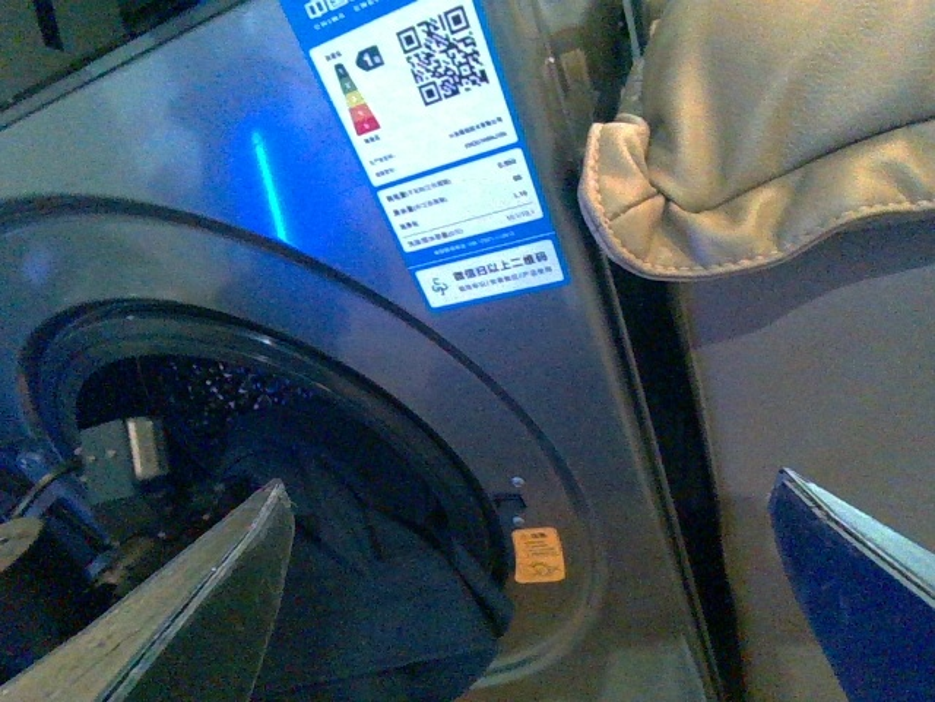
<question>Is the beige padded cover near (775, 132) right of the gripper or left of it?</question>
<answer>right</answer>
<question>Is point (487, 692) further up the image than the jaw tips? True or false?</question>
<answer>false</answer>
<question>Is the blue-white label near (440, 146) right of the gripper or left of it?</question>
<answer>left</answer>
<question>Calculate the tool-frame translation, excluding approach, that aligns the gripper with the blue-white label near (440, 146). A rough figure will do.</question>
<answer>0.02 metres left, 0.03 metres up</answer>
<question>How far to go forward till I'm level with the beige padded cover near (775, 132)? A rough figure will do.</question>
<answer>0.14 metres</answer>
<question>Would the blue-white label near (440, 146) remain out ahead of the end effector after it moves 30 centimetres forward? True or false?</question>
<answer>false</answer>
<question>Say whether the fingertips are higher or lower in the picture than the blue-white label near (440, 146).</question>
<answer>lower</answer>
